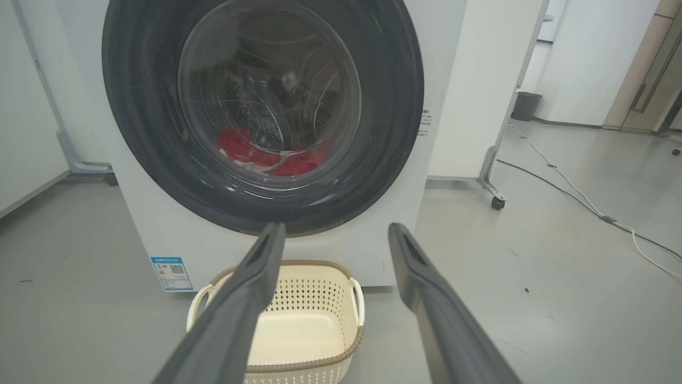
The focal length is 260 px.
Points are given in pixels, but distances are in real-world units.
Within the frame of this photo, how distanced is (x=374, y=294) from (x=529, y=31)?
3.195ft

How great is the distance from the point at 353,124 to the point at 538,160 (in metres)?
1.676

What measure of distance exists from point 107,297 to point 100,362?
0.545 feet

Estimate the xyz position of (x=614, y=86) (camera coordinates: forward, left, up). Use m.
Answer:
(2.297, -2.568, 0.969)

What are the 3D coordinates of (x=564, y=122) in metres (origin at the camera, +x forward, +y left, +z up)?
(2.498, -2.212, 0.656)

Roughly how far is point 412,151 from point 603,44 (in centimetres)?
299.8

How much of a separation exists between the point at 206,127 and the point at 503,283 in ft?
2.620

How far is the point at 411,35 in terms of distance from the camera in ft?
1.140

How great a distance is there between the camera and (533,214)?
102.8 cm

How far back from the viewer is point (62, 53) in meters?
0.737

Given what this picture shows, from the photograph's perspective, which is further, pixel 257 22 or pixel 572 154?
pixel 572 154

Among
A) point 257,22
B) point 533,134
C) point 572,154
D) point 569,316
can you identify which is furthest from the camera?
point 533,134

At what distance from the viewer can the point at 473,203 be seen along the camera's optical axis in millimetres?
1079

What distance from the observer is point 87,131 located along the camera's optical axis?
0.861 meters

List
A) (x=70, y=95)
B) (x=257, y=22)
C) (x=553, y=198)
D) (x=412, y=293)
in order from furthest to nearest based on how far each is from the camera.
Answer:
1. (x=553, y=198)
2. (x=70, y=95)
3. (x=257, y=22)
4. (x=412, y=293)

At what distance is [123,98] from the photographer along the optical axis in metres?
0.360

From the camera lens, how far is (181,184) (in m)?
0.426

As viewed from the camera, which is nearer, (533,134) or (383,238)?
(383,238)

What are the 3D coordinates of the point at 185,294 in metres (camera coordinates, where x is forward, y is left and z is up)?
(0.599, 0.354, -0.242)

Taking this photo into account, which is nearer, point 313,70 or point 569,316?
point 313,70

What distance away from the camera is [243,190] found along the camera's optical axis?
458mm

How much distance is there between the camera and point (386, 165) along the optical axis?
16.95 inches

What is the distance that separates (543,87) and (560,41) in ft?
1.332
